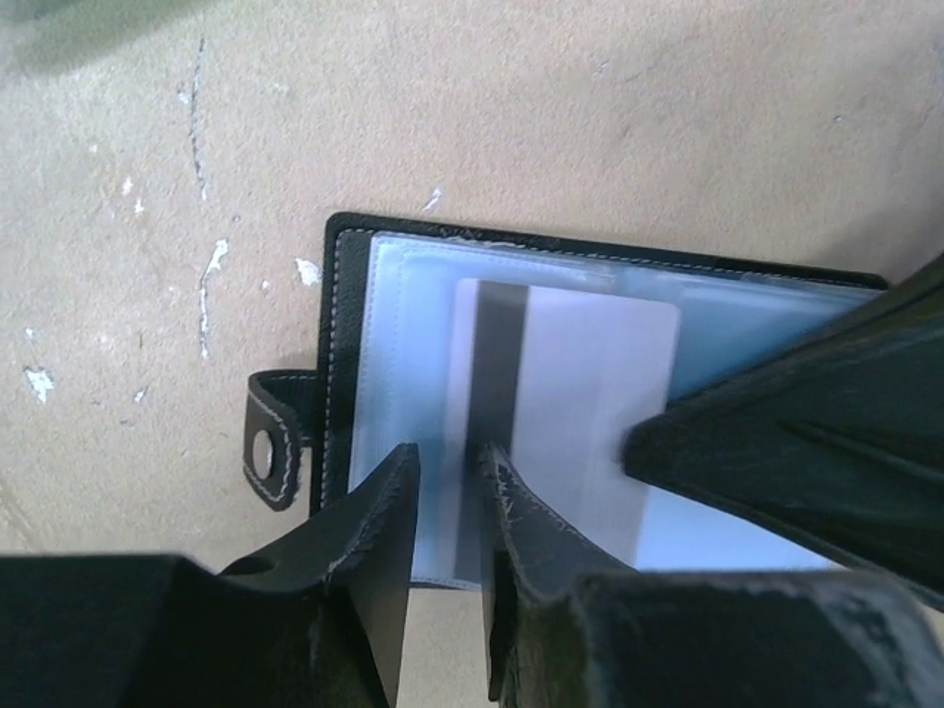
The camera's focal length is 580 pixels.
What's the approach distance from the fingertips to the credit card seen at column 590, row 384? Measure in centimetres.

Ignoring sideways offset, the credit card seen at column 590, row 384 is ahead of the fingertips along the gripper's pointing direction by 1.5 centimeters.

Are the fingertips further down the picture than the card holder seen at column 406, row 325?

Yes.

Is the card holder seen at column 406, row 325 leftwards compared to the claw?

Yes

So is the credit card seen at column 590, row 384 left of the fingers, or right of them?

The side of the gripper that the credit card seen at column 590, row 384 is on is the right.

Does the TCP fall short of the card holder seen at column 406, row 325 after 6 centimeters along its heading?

No

